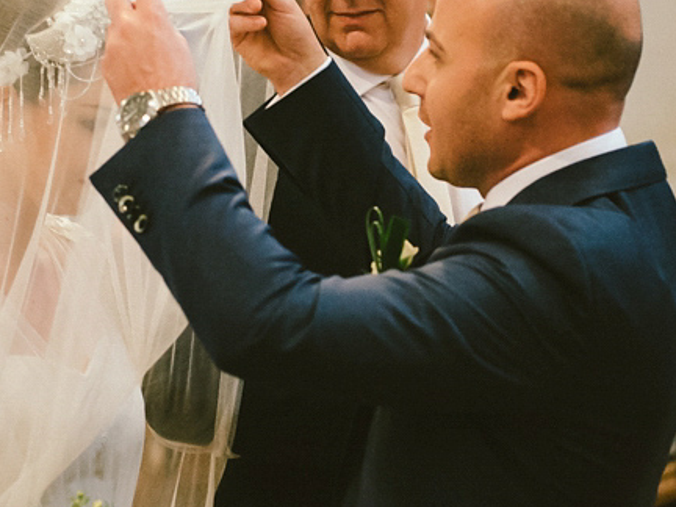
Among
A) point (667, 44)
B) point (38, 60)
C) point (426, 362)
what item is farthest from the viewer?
point (667, 44)

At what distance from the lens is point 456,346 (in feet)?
4.74

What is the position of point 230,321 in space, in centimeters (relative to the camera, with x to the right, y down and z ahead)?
(-10, 6, 142)

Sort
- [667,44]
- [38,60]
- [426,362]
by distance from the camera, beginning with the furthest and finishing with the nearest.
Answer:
[667,44] → [38,60] → [426,362]

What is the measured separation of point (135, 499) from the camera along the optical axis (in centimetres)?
218

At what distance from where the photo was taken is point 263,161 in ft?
7.00

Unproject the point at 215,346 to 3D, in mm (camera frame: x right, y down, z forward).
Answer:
(-114, 87, 1444)

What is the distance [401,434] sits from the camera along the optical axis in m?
1.59

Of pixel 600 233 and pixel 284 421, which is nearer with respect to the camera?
pixel 600 233

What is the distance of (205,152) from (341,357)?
0.24 m

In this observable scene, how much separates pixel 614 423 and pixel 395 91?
1.09 metres

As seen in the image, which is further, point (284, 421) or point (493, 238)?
point (284, 421)

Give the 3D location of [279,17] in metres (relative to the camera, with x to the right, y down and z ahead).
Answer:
(-0.07, -0.29, 1.89)

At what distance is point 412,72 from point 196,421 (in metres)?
0.67

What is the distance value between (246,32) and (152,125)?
419 millimetres

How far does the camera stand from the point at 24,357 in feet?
6.55

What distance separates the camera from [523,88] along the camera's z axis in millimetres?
1549

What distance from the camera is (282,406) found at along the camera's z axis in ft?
6.72

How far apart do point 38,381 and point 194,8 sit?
1.70 feet

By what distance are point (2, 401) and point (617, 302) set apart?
33.5 inches

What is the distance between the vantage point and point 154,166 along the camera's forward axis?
1.50 meters

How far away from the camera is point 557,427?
1549 mm

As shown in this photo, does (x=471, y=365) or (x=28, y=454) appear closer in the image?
(x=471, y=365)
